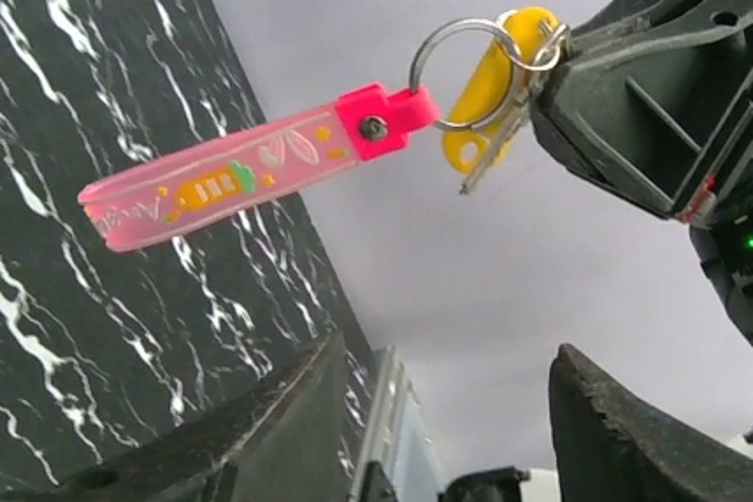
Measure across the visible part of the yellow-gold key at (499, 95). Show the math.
Physical size: about 4.8 cm
Endpoints: (457, 169), (549, 11)
Size in pixels = sqrt((549 - 457)^2 + (169 - 11)^2) = 183 px
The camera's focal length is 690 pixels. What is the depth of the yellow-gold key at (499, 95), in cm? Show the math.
Distance = focal length * physical size / size in pixels = 690 * 4.8 / 183 = 18.1 cm
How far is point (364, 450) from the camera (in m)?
0.662
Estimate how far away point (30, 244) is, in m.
0.322
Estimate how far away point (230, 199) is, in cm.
18.4
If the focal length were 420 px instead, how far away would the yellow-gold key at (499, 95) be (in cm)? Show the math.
Distance = focal length * physical size / size in pixels = 420 * 4.8 / 183 = 11.0 cm
